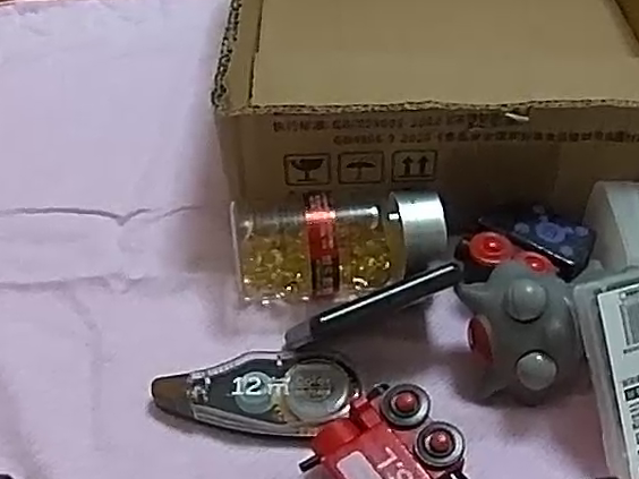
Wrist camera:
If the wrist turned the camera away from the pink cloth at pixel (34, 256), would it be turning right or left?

right

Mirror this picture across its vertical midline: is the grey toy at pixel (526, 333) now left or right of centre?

left

